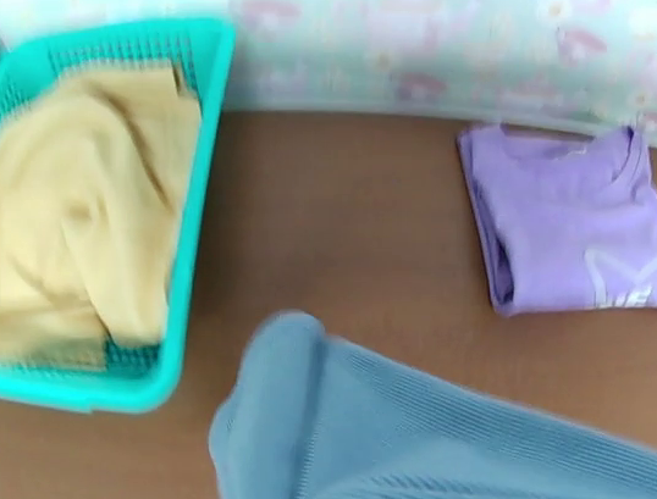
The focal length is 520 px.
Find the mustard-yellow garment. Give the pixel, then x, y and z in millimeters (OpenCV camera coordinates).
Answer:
[66, 218], at (-233, -30, 413)

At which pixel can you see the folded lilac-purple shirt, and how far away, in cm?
[574, 218], 43.7 cm

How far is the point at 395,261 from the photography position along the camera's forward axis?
45.6 centimetres

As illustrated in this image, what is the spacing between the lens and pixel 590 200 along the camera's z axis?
17.94 inches

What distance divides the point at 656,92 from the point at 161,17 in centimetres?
54.9

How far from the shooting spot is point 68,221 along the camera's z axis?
0.411 meters

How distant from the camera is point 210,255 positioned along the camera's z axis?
1.488ft

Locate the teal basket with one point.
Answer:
[197,225]

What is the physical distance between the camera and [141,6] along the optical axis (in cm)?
41.2

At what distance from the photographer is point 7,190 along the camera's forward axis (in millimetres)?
408

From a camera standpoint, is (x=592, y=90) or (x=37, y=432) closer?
(x=37, y=432)

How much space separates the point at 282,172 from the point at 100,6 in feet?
0.806

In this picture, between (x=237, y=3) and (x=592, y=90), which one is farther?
(x=592, y=90)

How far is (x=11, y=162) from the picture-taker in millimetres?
412

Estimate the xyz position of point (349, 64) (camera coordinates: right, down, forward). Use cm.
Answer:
(2.1, -18.8, 49.8)

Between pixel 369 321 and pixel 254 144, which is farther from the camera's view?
pixel 254 144

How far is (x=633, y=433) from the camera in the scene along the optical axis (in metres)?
0.395

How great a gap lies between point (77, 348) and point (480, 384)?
0.345 m

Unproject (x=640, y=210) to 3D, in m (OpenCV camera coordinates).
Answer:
(0.313, -0.044, 0.444)

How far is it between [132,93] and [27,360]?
0.877 feet
